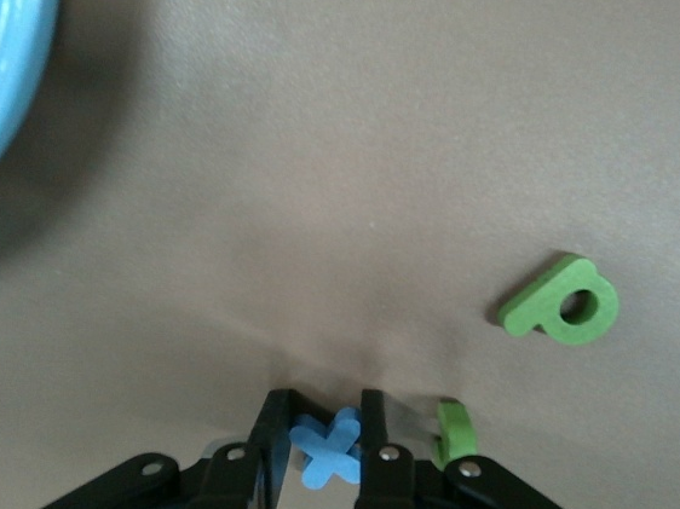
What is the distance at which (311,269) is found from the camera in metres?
0.15

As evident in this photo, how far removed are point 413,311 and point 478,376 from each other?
31 millimetres

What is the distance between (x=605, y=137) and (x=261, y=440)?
13.1 centimetres

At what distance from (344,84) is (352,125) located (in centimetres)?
1.2

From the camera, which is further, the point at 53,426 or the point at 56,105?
the point at 53,426

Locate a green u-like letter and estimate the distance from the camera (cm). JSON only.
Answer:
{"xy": [451, 429], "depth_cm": 14.4}

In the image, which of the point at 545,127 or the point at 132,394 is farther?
the point at 132,394

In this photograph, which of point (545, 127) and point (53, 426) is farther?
point (53, 426)

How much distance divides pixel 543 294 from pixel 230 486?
0.10m

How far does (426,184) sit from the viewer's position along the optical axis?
0.459 feet

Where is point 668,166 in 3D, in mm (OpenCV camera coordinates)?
(98, -26, 135)

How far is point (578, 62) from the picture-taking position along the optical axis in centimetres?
13.1

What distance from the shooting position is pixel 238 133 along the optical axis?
0.458ft

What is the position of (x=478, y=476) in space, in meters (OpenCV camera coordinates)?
(0.032, 0.051, 0.106)

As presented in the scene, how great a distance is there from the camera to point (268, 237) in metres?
0.14

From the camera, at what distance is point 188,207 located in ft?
0.47

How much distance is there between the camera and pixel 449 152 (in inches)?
5.43

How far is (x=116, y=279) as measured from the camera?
0.491ft
